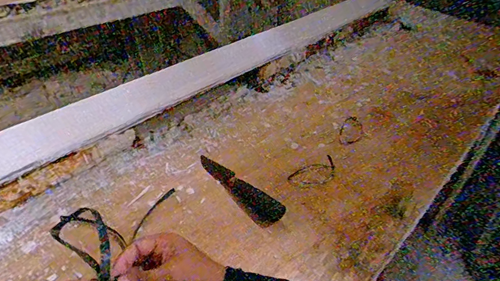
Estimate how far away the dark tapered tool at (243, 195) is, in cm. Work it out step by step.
Opposite edges: (200, 158), (285, 213)
True size across the line of sight ≈ 17.2 cm
Size in pixels = sqrt((285 - 200)^2 + (213 - 158)^2) = 101 px
Focal length ≈ 350 px
Distance = focal length * true size / size in pixels = 350 * 17.2 / 101 = 59.6 cm
